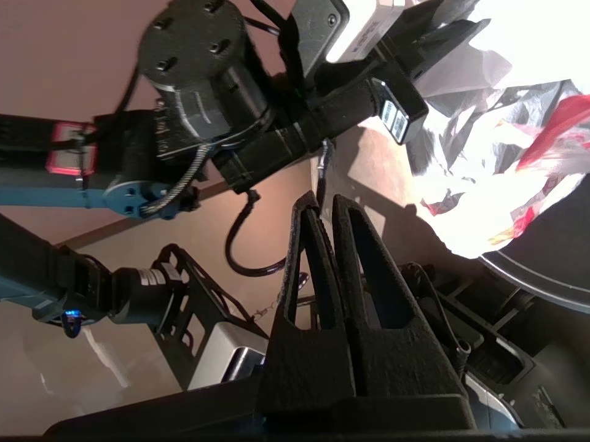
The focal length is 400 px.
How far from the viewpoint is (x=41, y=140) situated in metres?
0.27

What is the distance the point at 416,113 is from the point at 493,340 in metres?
0.39

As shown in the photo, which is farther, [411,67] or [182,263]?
[182,263]

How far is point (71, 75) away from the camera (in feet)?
1.87

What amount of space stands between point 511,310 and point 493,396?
0.500 feet

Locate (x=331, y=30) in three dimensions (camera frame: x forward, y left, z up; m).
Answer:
(0.190, -0.018, 0.092)

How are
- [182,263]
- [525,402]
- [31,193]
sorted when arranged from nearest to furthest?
[31,193], [525,402], [182,263]

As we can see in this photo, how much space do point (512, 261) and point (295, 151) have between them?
8.79 inches

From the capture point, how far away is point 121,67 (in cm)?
60.5

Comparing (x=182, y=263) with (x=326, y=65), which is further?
(x=182, y=263)

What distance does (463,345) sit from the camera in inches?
19.23

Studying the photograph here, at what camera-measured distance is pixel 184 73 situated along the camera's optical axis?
0.639ft

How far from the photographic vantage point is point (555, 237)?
33.5 centimetres

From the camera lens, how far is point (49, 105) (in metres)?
0.57

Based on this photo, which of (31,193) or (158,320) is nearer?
(31,193)

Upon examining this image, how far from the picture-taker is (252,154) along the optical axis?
0.25 m

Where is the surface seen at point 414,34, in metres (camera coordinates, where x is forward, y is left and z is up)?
(0.256, -0.078, 0.122)

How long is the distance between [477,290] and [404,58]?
0.46 metres

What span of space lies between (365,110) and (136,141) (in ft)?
0.51

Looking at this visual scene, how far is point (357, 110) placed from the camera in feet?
0.84

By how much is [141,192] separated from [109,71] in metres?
0.43

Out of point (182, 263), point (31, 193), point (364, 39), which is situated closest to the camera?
point (364, 39)

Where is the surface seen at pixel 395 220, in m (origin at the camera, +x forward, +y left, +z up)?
(0.792, -0.201, 0.000)
